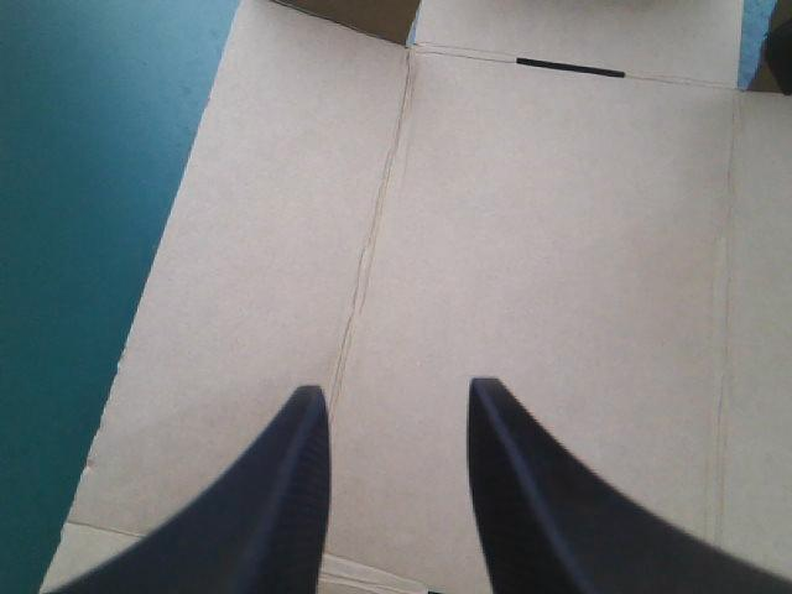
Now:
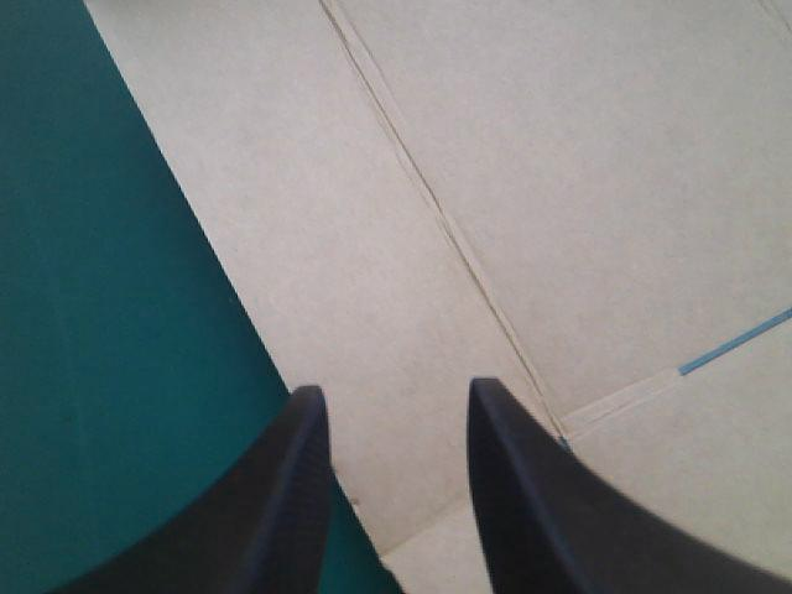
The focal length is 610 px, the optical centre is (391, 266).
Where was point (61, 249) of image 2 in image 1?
out of view
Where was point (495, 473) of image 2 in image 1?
on the gripper
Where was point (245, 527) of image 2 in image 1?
on the gripper
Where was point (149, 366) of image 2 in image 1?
out of view
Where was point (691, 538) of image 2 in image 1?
on the gripper
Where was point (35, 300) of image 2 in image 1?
out of view
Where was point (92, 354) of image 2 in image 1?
out of view
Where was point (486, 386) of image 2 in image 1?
on the gripper
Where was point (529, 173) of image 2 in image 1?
out of view
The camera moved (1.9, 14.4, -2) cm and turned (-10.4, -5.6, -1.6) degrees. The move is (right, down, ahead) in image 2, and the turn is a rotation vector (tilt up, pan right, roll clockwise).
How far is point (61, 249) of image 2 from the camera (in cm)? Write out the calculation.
Same point in image 1: out of view, so can't triangulate
Depth ≈ 32.8 cm
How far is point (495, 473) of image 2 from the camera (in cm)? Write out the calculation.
Same point in image 1: it moves with the camera, so can't triangulate
Depth ≈ 9.4 cm
